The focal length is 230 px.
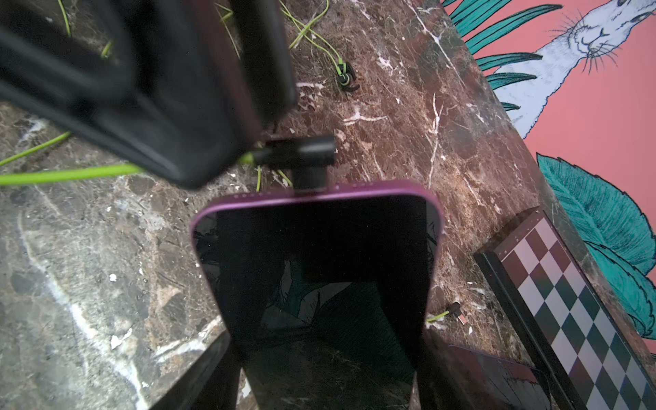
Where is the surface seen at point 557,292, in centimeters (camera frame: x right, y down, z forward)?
(28.9, 9.5, 28.5)

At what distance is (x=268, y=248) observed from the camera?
0.210 ft

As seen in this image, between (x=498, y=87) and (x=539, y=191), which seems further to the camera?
(x=498, y=87)

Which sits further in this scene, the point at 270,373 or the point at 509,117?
the point at 509,117

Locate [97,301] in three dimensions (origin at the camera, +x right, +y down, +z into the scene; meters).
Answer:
(-0.155, 0.057, 0.156)

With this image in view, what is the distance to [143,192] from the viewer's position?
0.605 ft

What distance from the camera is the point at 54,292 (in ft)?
0.490

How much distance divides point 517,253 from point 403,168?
167 millimetres

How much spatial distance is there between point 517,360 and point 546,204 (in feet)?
0.855

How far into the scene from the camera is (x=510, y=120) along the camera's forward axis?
43.1 cm

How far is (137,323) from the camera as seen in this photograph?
0.159 m

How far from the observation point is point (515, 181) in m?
0.377

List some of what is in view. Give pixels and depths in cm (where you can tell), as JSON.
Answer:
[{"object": "purple phone", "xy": [319, 255]}, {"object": "plug", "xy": [308, 156], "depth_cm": 5.3}]

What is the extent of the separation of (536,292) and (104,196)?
0.440 metres

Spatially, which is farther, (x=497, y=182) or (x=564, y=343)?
(x=497, y=182)

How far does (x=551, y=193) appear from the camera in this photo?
40.6cm

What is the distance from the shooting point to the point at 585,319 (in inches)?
11.30

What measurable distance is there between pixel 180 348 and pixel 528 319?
1.148ft
